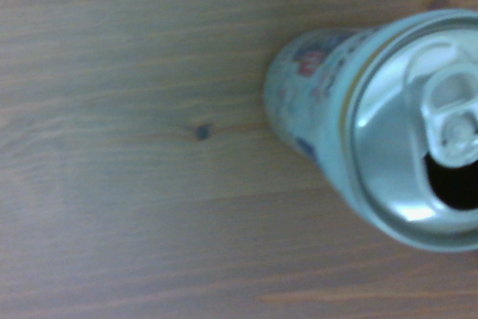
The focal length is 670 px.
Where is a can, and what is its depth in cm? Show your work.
Pixel: (420, 133)
Endpoints: (412, 16), (412, 245)
Size in pixels = 245 − 16 = 229 px
Actual size ≈ 5.2 cm
Depth = focal length × actual size / size in pixels = 670 × 5.2 / 229 = 15.2 cm
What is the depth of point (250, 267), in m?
0.30
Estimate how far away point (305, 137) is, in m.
0.19
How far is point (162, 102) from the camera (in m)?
0.29
